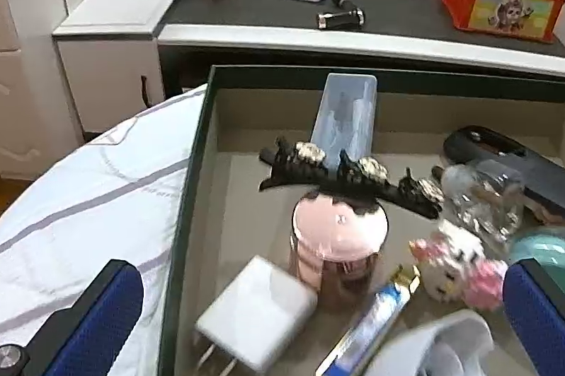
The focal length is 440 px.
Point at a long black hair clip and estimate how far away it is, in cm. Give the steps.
Position in the image: (295, 165)
Edges: (264, 162), (442, 192)
Apparent size = √((442 - 264)² + (192 - 162)²) = 181 px
Physical size ≈ 8.9 cm
Depth = focal length · physical size / apparent size = 440 · 8.9 / 181 = 21.6 cm
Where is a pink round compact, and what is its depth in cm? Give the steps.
Position in the image: (338, 238)
Edges: (291, 245), (376, 260)
Apparent size = √((376 - 291)² + (260 - 245)²) = 86 px
Physical size ≈ 3.9 cm
Depth = focal length · physical size / apparent size = 440 · 3.9 / 86 = 20.0 cm
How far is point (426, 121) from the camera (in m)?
0.321
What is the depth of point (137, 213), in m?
0.256
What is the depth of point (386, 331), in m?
0.193
